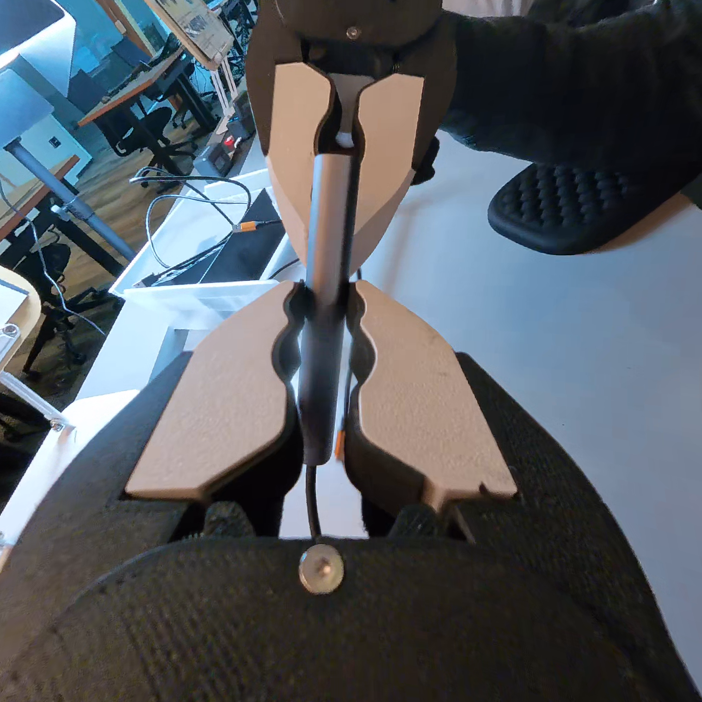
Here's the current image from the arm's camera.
Operator: Can you tell how far the point at (656, 252) is from the camera, in centimeters? Roughly is fine.
Robot: 32 cm
Operator: How far is the point at (602, 169) from where the picture was taken, in centimeters? Roughly is fine.
Robot: 32 cm
Operator: Is the point at (614, 224) further back in the scene than the point at (606, 440)? (yes/no)
Robot: yes
Operator: Which one is less deep in the scene, the point at (128, 242) or the point at (257, 75)?
Robot: the point at (257, 75)
Operator: i need the depth for the point at (440, 64)
[centimeters] Roughly is fine.
Robot: 15 cm
